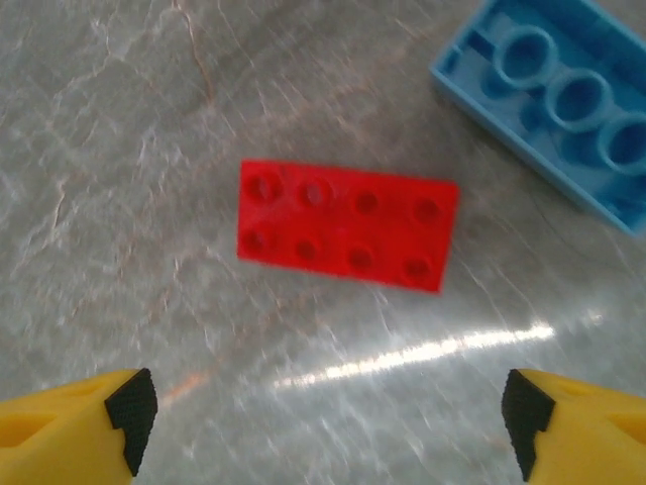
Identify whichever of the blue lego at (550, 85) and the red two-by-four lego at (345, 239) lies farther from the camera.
red two-by-four lego
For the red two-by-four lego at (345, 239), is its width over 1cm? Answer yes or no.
Yes.
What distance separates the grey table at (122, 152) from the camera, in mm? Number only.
149
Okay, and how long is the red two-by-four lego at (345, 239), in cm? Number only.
6.3
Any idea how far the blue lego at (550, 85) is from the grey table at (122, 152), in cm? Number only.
14.3
